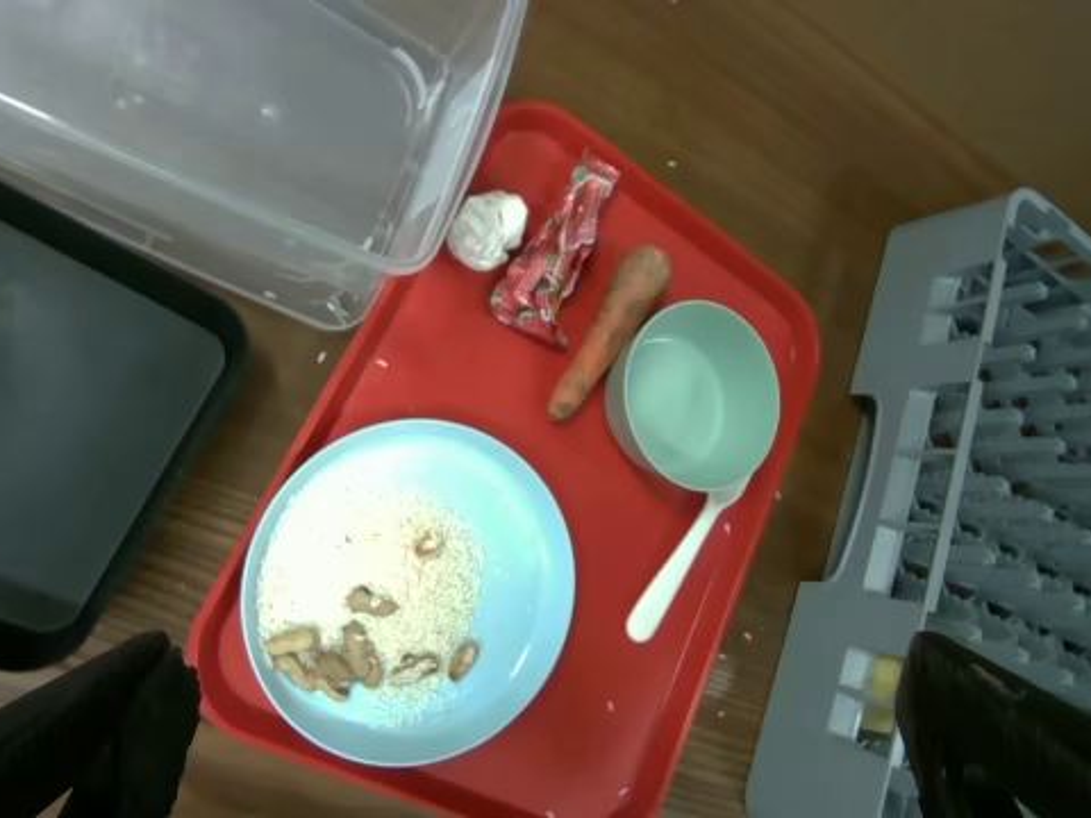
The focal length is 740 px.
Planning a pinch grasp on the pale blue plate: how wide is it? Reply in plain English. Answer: Around 18.1 cm across.
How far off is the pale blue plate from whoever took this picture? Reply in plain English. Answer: Around 41.5 cm.
